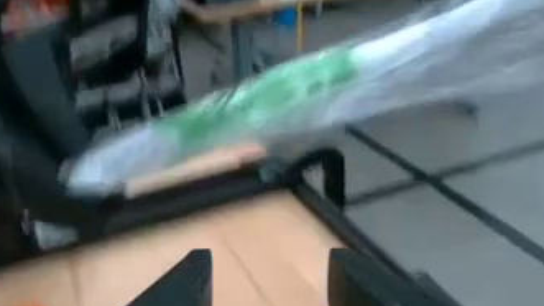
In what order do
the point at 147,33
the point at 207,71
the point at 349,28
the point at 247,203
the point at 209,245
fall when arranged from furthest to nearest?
the point at 349,28, the point at 207,71, the point at 247,203, the point at 209,245, the point at 147,33

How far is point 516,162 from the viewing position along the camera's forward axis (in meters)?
2.44

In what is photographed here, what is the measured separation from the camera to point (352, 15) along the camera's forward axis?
4843 mm

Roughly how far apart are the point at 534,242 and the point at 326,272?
5.254ft

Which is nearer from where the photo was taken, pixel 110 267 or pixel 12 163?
pixel 12 163

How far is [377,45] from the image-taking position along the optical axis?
10.8cm

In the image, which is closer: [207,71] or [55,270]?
[55,270]

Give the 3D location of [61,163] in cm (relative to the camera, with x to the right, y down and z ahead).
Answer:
(-7.5, 0.4, 18.4)

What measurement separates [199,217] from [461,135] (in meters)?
2.28

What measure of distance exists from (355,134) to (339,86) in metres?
2.75

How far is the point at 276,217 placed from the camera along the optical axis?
667mm

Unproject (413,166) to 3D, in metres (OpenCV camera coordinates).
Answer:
(0.626, 0.066, 2.460)

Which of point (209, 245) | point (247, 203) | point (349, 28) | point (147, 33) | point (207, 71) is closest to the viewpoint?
point (147, 33)

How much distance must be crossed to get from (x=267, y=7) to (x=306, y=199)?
1.65 meters

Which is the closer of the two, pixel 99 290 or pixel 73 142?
pixel 73 142

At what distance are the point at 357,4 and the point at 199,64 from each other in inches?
82.23

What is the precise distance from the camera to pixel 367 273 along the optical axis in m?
0.09

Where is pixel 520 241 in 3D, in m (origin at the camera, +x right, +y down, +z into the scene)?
(0.858, 0.309, 1.928)

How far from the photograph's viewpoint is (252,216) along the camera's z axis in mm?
674

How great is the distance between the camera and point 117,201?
0.18 metres

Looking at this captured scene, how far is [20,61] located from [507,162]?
2.52m

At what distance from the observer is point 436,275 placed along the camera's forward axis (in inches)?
70.60

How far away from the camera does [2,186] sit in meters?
0.18
